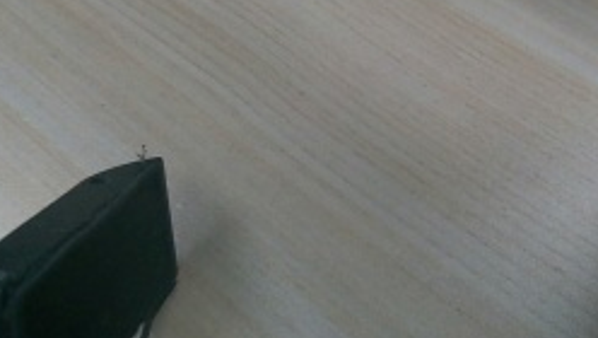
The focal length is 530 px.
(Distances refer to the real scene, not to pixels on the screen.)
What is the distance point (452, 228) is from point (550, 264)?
0.064ft

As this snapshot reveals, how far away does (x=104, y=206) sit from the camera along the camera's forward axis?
72mm

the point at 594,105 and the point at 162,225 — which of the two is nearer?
the point at 162,225

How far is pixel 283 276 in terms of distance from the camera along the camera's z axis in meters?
0.100

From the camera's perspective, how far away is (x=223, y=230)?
0.105m

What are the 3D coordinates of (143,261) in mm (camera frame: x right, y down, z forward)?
(-21, 13, 79)

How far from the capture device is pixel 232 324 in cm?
9.8

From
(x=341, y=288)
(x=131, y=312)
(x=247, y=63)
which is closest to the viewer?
(x=131, y=312)

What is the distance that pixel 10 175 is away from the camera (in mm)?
116

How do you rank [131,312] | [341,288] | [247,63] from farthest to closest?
[247,63]
[341,288]
[131,312]

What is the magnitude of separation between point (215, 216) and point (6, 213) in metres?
0.042

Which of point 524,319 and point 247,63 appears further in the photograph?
point 247,63

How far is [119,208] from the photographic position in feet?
0.240

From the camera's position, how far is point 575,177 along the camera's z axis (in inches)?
3.90

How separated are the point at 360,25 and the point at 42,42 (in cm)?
7.4

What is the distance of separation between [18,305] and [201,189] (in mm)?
54

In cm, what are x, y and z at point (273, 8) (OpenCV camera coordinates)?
(-0.6, -3.8, 12.6)

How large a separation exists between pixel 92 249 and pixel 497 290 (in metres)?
0.067

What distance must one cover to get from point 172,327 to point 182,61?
2.27 inches

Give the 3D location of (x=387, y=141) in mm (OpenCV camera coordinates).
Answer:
(19, -6, 108)

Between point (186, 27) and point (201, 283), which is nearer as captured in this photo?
point (201, 283)

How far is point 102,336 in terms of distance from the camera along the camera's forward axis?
70mm

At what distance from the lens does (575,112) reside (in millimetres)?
105
